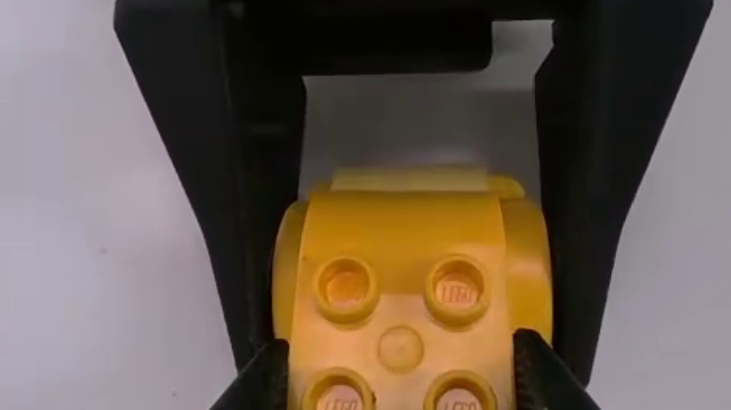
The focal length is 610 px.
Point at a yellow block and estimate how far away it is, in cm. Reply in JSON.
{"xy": [406, 284], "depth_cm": 8.9}
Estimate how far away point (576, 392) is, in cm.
7.3
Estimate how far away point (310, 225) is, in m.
0.095
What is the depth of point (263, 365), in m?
0.081
